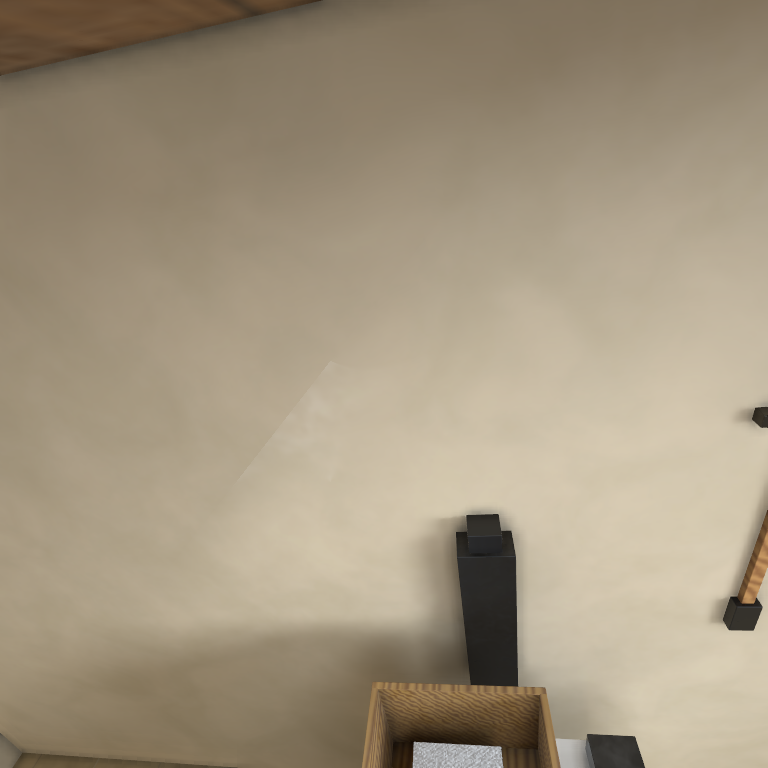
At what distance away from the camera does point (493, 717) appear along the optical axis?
1169mm

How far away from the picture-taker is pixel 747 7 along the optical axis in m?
0.61

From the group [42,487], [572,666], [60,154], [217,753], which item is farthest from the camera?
[217,753]

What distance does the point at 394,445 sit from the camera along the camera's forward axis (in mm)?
1040

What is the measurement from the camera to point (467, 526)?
1.09m

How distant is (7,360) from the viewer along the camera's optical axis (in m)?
1.04

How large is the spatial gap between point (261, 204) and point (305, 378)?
0.36m

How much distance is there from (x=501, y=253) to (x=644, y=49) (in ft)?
1.10

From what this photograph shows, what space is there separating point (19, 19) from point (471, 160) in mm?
619

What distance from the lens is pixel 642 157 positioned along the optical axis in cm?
70.7

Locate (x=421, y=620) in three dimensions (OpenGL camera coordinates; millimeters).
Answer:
(114, -719, -1354)

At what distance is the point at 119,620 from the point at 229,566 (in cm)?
56.9

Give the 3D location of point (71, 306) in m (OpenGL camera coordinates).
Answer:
(-0.667, 0.165, -0.951)

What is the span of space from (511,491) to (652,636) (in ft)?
2.25

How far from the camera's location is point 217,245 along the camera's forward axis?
2.793 feet

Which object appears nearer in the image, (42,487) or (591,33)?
(591,33)

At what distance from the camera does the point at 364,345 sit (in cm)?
92.1

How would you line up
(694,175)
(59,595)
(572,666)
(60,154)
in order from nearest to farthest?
(694,175)
(60,154)
(572,666)
(59,595)

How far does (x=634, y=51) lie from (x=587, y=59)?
6.4 cm

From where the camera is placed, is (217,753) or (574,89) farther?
(217,753)

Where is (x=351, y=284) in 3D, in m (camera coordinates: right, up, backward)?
(-0.063, 0.192, -0.860)

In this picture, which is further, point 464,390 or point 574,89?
point 464,390

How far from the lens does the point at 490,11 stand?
2.099 feet
